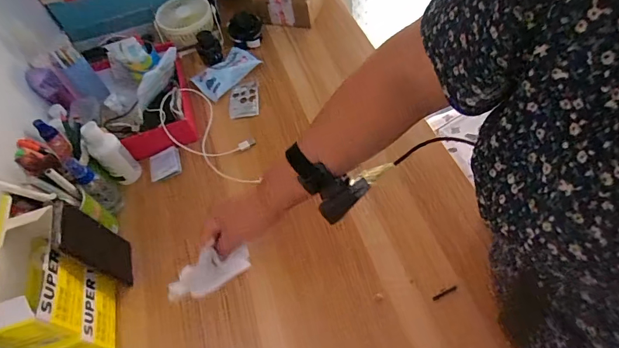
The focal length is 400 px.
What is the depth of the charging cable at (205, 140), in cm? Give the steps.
Endpoints: (174, 89), (259, 181)
Real span ≈ 21.5 cm
Apparent span = √((259 - 174)² + (181 - 89)²) = 125 px
Depth = focal length · real span / apparent span = 400 · 21.5 / 125 = 68.8 cm
